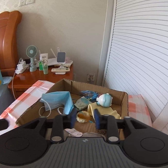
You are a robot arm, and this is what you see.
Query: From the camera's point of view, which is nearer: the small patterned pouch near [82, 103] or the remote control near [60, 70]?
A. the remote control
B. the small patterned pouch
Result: B.
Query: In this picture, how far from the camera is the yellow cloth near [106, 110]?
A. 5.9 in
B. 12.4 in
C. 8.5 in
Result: B.
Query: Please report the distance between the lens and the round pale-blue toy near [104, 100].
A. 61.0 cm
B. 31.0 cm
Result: B.
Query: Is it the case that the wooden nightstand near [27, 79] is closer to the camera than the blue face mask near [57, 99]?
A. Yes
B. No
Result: B.
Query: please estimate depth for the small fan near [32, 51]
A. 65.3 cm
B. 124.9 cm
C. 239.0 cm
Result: A.
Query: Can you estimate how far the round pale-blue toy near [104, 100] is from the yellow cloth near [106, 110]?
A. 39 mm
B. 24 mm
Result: A.
